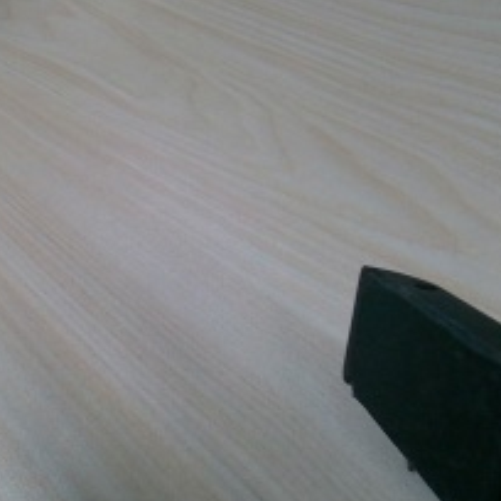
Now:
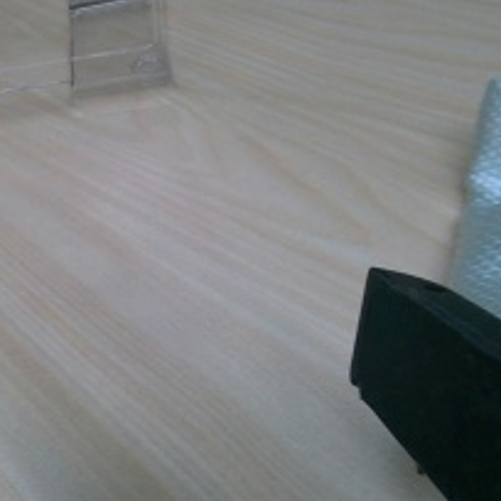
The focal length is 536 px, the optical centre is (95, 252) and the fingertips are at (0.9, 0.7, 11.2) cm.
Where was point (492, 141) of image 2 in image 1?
out of view
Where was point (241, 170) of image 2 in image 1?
[310, 165]
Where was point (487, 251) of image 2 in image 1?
out of view
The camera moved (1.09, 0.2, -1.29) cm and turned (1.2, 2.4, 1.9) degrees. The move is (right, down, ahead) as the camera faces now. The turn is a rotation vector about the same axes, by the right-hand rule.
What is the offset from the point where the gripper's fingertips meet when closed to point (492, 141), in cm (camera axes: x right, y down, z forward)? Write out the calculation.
Same point in image 1: out of view, so can't triangulate
Estimated depth ~ 17.3 cm
Right of the camera ~ 13.0 cm
Down from the camera ~ -3.6 cm
Offset = (right, down, depth) - fingertips = (13.0, -3.6, 17.3) - (0.9, 0.7, 11.2) = (12.1, -4.3, 6.1) cm
Would the fingertips close on that exact spot? no
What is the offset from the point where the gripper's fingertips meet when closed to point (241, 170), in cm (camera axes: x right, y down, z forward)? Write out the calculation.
Same point in image 1: (310, 165)
Lens distortion: small
With the camera's turn undone = (310, 165) rotated by (-1.2, -2.4, -1.9) degrees = (281, 171)
Disparity in x = 281 - 241 = 40 px
Pixels from centre = 281 - 95 = 186 px
Depth = (focal length * move right - pixels from centre * move ahead) / disparity = (536 * 1.09 - 186 * (-1.29)) / 40 = (584.24 - (-239.94)) / 40 = 824.18 / 40 = 20.6 cm
Right of the camera = (x - centre x) * depth / focal length = (241 - 95) * 20.6 / 536 = 5.6 cm
Down from the camera = (y - centre y) * depth / focal length = (170 - 252) * 20.6 / 536 = -3.2 cm
Offset = (right, down, depth) - fingertips = (5.6, -3.2, 20.6) - (0.9, 0.7, 11.2) = (4.7, -3.9, 9.4) cm
Would the fingertips close on that exact spot? no
